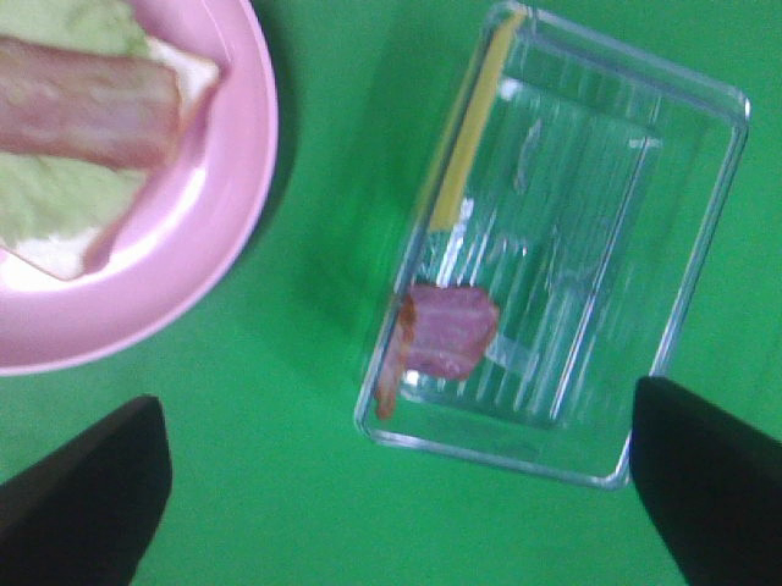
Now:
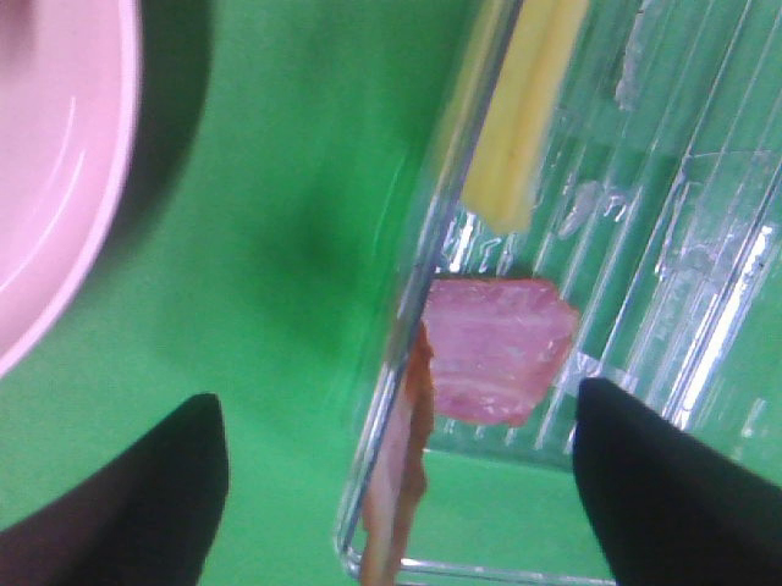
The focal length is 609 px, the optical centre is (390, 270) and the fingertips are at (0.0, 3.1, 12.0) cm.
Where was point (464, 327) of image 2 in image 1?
[431, 316]
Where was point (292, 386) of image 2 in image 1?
[323, 350]
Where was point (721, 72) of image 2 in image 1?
[573, 175]
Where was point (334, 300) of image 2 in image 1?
[352, 297]
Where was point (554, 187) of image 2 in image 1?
[482, 233]
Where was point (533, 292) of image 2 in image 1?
[471, 294]
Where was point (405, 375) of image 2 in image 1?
[399, 314]
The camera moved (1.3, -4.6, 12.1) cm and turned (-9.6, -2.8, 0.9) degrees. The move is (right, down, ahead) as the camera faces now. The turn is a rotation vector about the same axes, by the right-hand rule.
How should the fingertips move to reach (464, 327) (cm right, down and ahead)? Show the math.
Same point in image 1: (431, 316)
Lens distortion: small
With the camera's turn undone = (431, 316) rotated by (9.6, 2.8, -0.9) degrees = (461, 213)
Shift in y = 213 − 327 = -114 px
Pixels from centre = 213 − 270 = -57 px
Depth = (focal length × move down − pixels from centre × move ahead) ÷ shift = (609 × (-4.6) − (-57) × 12.1) ÷ (-114) = (-2801.4 − (-689.7)) ÷ (-114) = -2111.7 ÷ (-114) = 18.5 cm
Right of the camera = (x − centre x) × depth ÷ focal length = (464 − 390) × 18.5 ÷ 609 = 2.2 cm
Down from the camera = (y − centre y) × depth ÷ focal length = (327 − 270) × 18.5 ÷ 609 = 1.7 cm
From the fingertips = (right, down, depth) − fingertips = (2.2, 1.7, 18.5) − (0.0, 3.1, 12.0) = (2.2, -1.4, 6.5) cm
Is that point where the fingertips would close? no
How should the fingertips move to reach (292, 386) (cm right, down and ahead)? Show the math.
Same point in image 1: (323, 350)
Lens distortion: small
With the camera's turn undone = (323, 350) rotated by (9.6, 2.8, -0.9) degrees = (354, 248)
Shift in y = 248 − 386 = -138 px
Pixels from centre = 248 − 270 = -22 px
Depth = (focal length × move down − pixels from centre × move ahead) ÷ shift = (609 × (-4.6) − (-22) × 12.1) ÷ (-138) = (-2801.4 − (-266.2)) ÷ (-138) = -2535.2 ÷ (-138) = 18.4 cm
Right of the camera = (x − centre x) × depth ÷ focal length = (292 − 390) × 18.4 ÷ 609 = -3.0 cm
Down from the camera = (y − centre y) × depth ÷ focal length = (386 − 270) × 18.4 ÷ 609 = 3.5 cm
From the fingertips = (right, down, depth) − fingertips = (-3.0, 3.5, 18.4) − (0.0, 3.1, 12.0) = (-3.0, 0.4, 6.4) cm
Is that point where the fingertips would close? no
